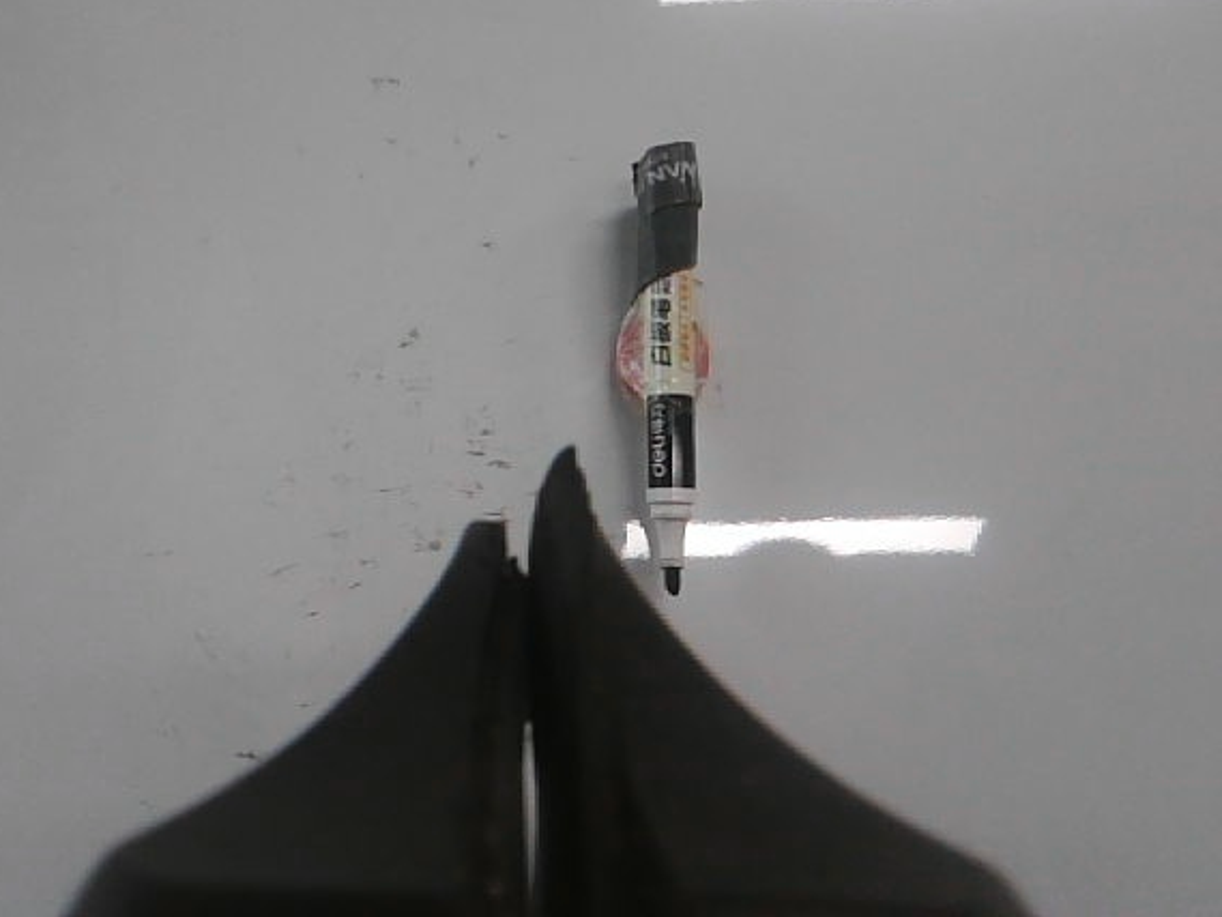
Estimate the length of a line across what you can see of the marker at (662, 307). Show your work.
True size ≈ 12.9 cm
Opposite edges: (662, 147), (662, 568)
Apparent size = 568 − 147 = 421 px
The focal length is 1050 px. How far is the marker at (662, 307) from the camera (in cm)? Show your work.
Depth = focal length × true size ÷ apparent size = 1050 × 12.9 ÷ 421 = 32.2 cm
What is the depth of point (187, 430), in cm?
34.0
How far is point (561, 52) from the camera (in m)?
0.368
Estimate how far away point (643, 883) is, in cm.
6.2
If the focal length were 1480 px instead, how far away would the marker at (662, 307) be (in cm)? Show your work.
Depth = focal length × true size ÷ apparent size = 1480 × 12.9 ÷ 421 = 45.3 cm
